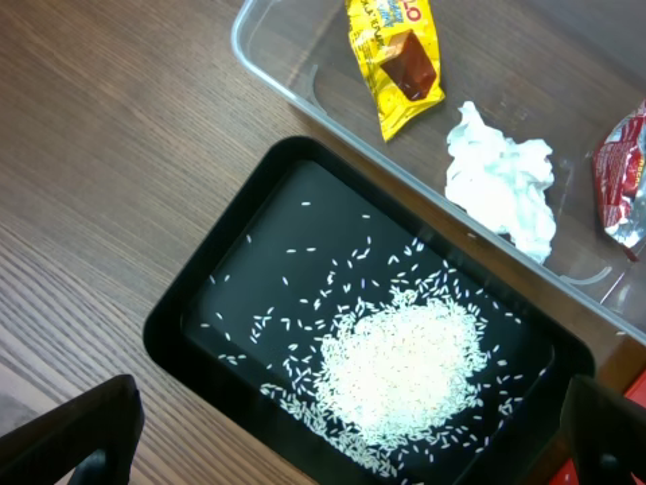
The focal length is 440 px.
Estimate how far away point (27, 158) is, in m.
0.34
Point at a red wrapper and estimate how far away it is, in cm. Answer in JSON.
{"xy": [641, 155], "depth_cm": 27.7}
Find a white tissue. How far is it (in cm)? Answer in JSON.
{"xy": [499, 170], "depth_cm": 29.6}
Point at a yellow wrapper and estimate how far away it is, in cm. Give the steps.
Pixel: (392, 27)
Opposite edges: (361, 71), (439, 56)
Span in the image = sqrt((439 - 361)^2 + (71 - 56)^2) = 79 px
Real span: about 5.3 cm
Distance from the camera = focal length * real span / span in the image = 440 * 5.3 / 79 = 29.5 cm
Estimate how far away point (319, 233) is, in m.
0.33
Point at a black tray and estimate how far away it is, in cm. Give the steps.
Pixel: (228, 287)
Opposite edges: (288, 459), (448, 243)
Span in the image = sqrt((448 - 288)^2 + (459 - 243)^2) = 269 px
Real span: about 20.2 cm
Distance from the camera = focal length * real span / span in the image = 440 * 20.2 / 269 = 33.0 cm
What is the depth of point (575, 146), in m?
0.33
